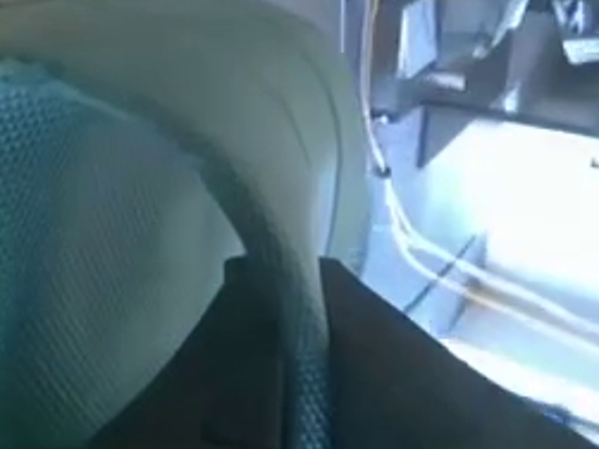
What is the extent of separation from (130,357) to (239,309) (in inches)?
2.37

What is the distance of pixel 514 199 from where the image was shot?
4216mm

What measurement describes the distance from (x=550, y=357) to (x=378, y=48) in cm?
196.2

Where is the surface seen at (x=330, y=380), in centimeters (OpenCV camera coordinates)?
(0.3, 1.4, 7.3)

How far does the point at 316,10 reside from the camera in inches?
115.10

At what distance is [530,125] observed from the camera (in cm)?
381.8

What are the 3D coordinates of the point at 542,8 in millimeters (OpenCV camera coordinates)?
(1055, -953, 3511)

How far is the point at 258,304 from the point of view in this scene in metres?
0.090

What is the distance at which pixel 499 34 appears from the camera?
363.2cm

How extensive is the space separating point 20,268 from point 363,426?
0.241 ft

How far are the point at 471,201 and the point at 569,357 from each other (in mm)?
965

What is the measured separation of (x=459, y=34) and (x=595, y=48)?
58.5cm

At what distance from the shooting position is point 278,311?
8.8 cm

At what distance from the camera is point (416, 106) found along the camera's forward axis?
3.761 meters

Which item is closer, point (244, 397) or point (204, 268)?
point (244, 397)

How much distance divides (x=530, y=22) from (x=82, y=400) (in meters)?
3.712

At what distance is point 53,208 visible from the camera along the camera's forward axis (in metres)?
0.120

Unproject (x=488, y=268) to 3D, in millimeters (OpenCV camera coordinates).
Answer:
(1007, 234, 4417)

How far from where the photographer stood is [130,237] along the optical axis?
136 mm
